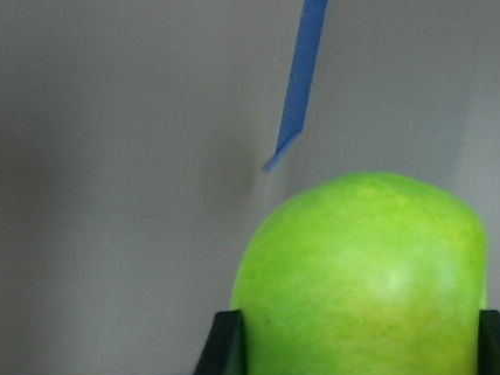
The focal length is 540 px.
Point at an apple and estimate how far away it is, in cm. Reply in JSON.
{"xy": [359, 290], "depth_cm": 13.9}
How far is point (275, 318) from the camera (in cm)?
14.4
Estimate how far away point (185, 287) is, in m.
0.23
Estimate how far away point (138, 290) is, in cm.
22.2
